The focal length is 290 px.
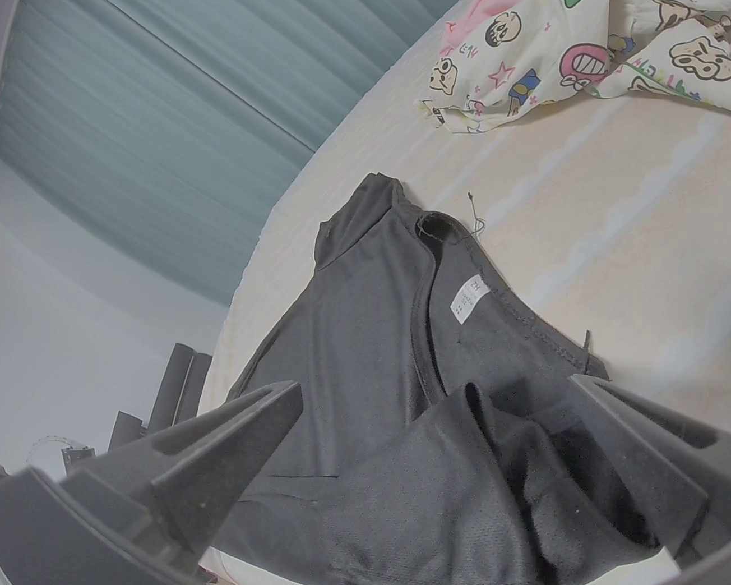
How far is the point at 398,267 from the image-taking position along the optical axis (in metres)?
0.270

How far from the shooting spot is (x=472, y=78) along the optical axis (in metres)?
0.210

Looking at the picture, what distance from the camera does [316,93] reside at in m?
1.328

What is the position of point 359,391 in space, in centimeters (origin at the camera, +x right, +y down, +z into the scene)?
(-0.7, 8.3, 24.5)

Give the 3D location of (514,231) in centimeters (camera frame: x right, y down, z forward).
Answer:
(10.2, -4.0, 17.9)

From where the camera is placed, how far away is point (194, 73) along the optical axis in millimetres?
1228

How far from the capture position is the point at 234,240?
2067 millimetres

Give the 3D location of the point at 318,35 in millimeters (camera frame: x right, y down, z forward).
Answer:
(-299, -1242, 1111)

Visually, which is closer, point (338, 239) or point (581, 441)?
point (581, 441)

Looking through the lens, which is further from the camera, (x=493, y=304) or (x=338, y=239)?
(x=338, y=239)

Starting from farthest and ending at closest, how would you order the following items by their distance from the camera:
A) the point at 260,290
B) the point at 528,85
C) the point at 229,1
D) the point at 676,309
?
1. the point at 229,1
2. the point at 260,290
3. the point at 528,85
4. the point at 676,309

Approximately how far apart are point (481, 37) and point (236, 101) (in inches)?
64.75

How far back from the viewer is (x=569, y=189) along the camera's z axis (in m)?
0.150

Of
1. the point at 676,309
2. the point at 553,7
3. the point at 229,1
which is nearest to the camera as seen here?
the point at 676,309

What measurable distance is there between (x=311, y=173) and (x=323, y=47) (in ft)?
2.554

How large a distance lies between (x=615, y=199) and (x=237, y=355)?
735 mm

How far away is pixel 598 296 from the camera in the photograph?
0.382 feet

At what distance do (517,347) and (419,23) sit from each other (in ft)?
5.336

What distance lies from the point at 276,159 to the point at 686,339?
6.087 feet

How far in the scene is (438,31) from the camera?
702mm

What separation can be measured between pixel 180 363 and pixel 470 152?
2.423 m

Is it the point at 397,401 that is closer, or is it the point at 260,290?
the point at 397,401

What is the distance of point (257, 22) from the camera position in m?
1.053
